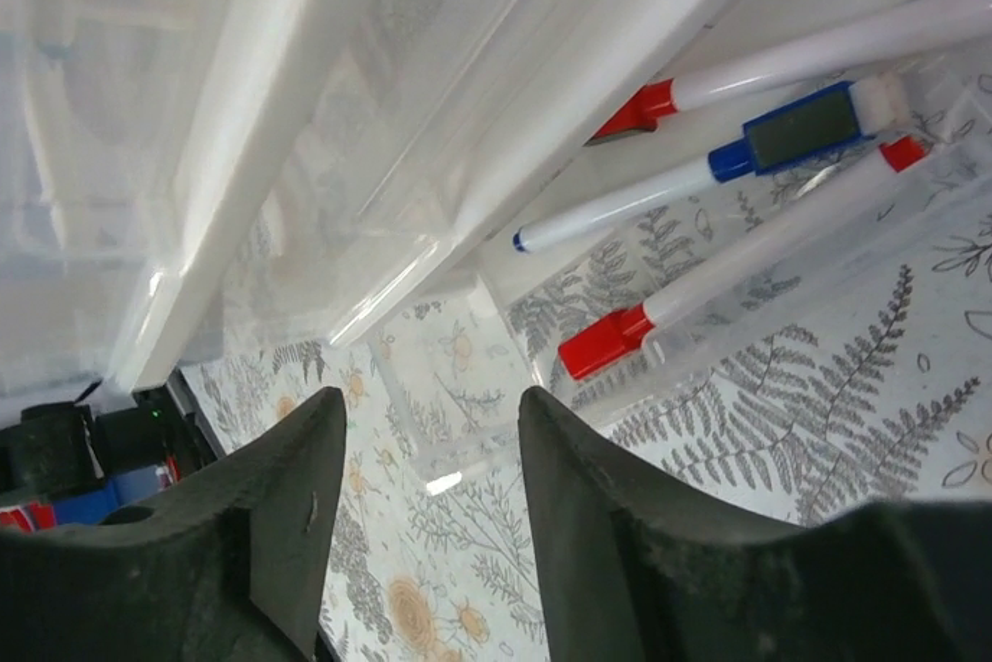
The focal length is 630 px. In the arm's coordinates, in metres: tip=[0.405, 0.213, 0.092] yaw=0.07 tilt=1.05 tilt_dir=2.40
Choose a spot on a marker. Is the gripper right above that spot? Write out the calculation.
Marker: pixel (842, 199)
Spot straight below the gripper: (589, 358)
Offset right in the picture ≈ 0.056 m
Offset up in the picture ≈ 0.046 m
Picture right, in the arm's axes = (cos(yaw), sin(yaw)) = (cos(0.07), sin(0.07)) = (0.998, 0.070)
Picture up, in the arm's axes = (-sin(yaw), cos(yaw)) = (-0.070, 0.998)
Move = offset right · picture right + offset up · picture up = 0.056 · (0.998, 0.070) + 0.046 · (-0.070, 0.998) = (0.053, 0.050) m
Target = tip + move = (0.405, 0.213) + (0.053, 0.050) = (0.458, 0.263) m
Length of the move = √(0.053² + 0.050²) = 0.073 m
Lined up (within 0.02 m)? 0.073 ≥ 0.02, so no
